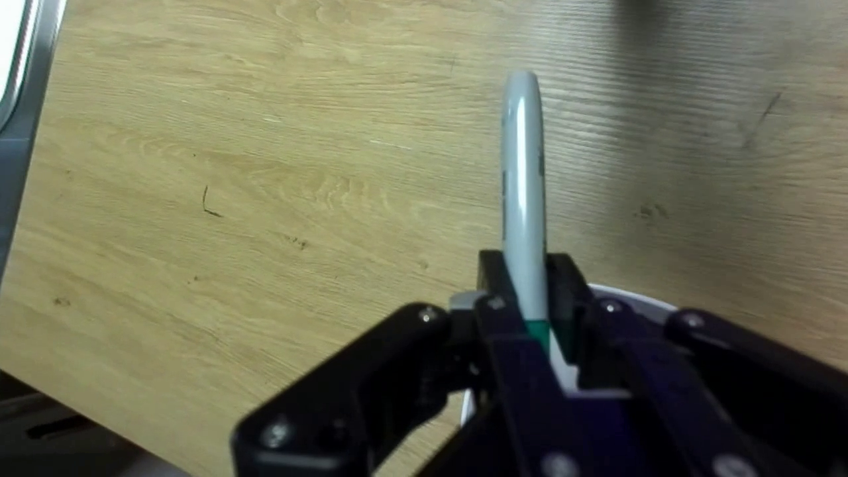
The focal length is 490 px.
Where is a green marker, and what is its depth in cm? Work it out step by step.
Position in the image: (523, 192)
Edge pixels: (502, 197), (544, 196)
Size in pixels = √((544 − 502)² + (197 − 196)²) = 42 px
True size ≈ 1.4 cm
Depth = focal length × true size ÷ size in pixels = 490 × 1.4 ÷ 42 = 16.3 cm
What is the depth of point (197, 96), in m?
0.503
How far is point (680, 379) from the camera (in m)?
0.092
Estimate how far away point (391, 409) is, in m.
0.108
